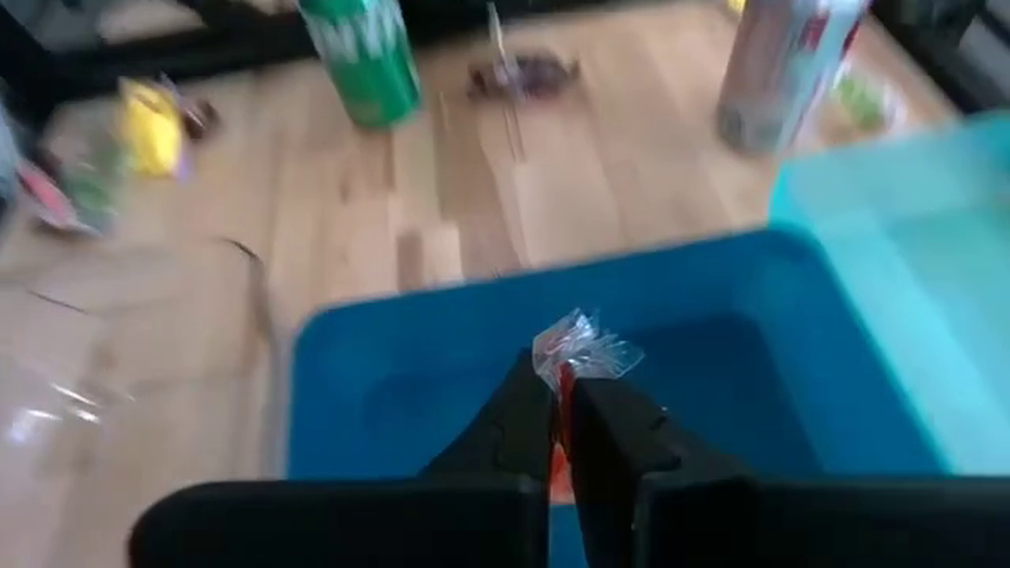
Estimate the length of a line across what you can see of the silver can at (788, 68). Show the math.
Real size ≈ 6.0 cm
Opposite edges: (733, 44), (824, 84)
Size in the image = sqrt((824 - 733)^2 + (84 - 44)^2) = 99 px
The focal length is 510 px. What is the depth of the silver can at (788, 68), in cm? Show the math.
Depth = focal length * real size / size in the image = 510 * 6.0 / 99 = 30.9 cm
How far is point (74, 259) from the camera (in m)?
0.379
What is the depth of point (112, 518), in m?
0.276
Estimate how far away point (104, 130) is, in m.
0.455
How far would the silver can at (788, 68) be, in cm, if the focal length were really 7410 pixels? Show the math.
Depth = focal length * real size / size in the image = 7410 * 6.0 / 99 = 449.1 cm
